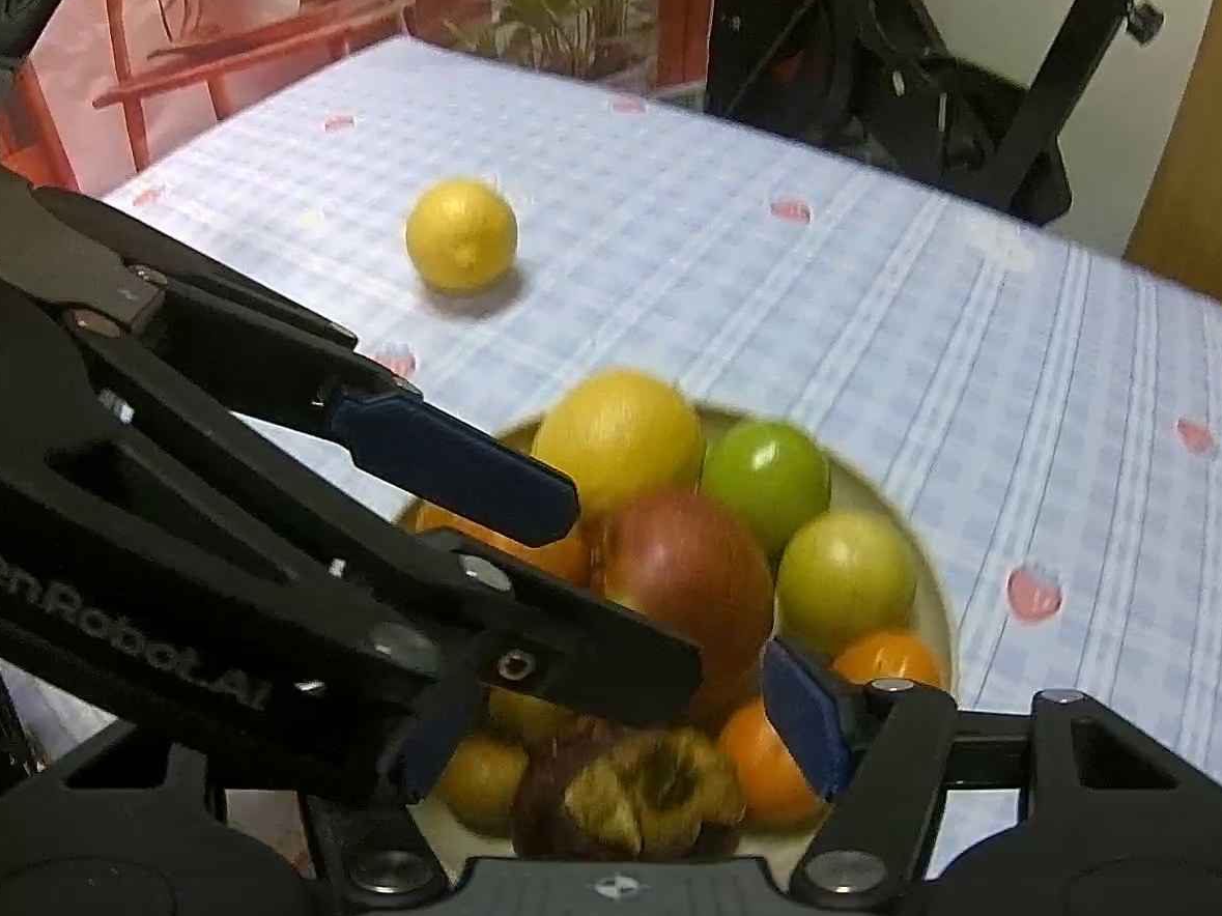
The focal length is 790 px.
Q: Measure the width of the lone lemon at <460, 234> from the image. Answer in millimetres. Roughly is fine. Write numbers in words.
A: fifty-one millimetres
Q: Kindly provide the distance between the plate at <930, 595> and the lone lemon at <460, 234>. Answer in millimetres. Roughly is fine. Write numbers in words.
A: two hundred thirty-five millimetres
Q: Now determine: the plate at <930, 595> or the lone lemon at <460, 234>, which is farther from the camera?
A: the lone lemon
